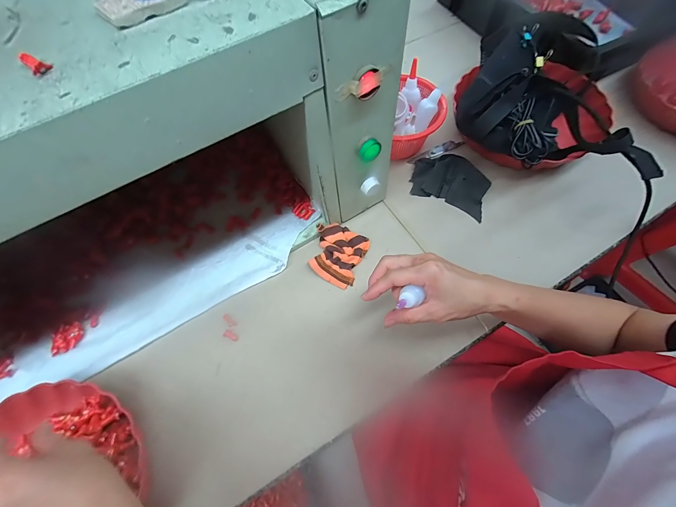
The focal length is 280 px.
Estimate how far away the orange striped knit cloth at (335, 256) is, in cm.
42.9
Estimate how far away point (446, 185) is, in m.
0.464
